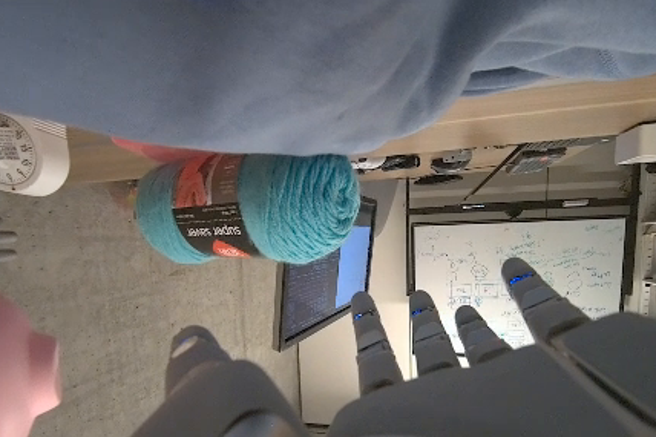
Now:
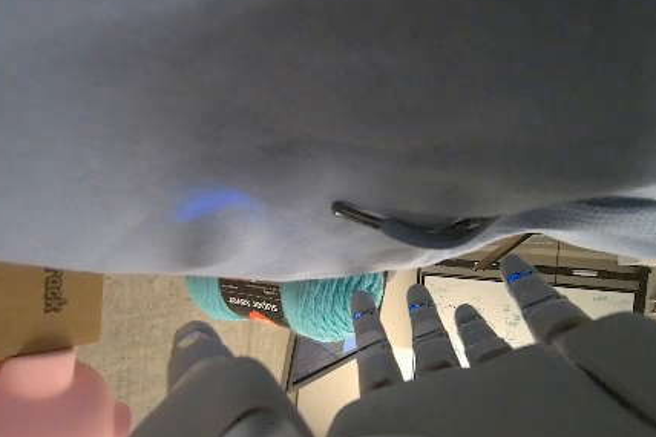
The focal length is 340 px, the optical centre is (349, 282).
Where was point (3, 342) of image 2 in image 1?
out of view
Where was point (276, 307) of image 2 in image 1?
[239, 229]
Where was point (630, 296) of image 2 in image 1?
[621, 222]
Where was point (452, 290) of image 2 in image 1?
[442, 237]
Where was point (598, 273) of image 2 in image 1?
[588, 202]
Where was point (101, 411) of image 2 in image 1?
[4, 337]
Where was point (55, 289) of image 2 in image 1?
out of view
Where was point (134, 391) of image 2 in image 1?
[126, 374]
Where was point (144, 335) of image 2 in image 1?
[129, 315]
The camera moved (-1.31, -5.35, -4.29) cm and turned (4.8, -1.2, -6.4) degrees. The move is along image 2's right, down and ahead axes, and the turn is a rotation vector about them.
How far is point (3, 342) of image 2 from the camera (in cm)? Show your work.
Same point in image 1: out of view, so can't triangulate
Estimated depth ≈ 16.6 cm
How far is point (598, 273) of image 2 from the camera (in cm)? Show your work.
Same point in image 1: (588, 202)
Lens distortion: small, but non-square pixels can throw off triangulation
Estimated depth ≈ 192.6 cm
